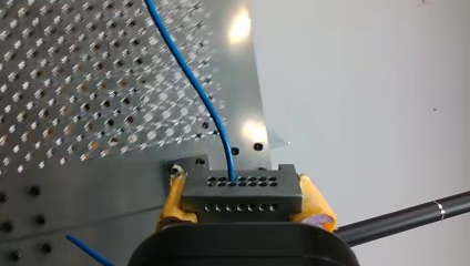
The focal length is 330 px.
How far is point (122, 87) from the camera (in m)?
0.358
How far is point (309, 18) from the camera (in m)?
1.067
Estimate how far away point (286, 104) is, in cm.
106.3
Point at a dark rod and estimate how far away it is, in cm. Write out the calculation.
Pixel: (411, 217)
Endpoints: (402, 210), (407, 229)
Size in the image = sqrt((407 - 402)**2 + (229 - 210)**2) = 20 px
Actual size ~ 2.7 cm
Distance from the camera = focal length * actual size / size in the image = 330 * 2.7 / 20 = 44.6 cm
